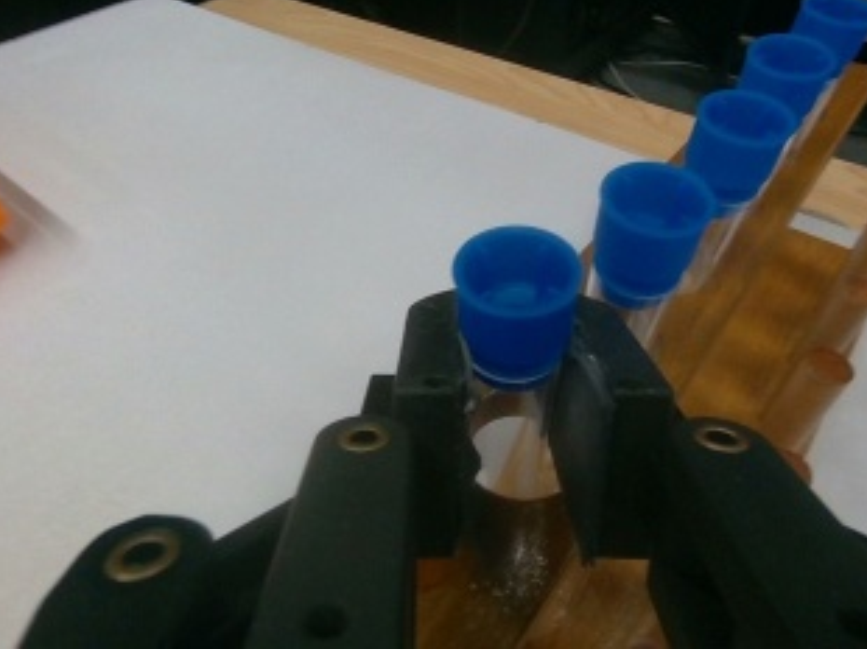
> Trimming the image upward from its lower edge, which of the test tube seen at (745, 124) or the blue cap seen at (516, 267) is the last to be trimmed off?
the test tube
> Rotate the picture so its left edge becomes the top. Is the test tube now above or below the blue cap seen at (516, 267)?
below
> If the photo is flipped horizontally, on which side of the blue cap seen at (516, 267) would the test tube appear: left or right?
left
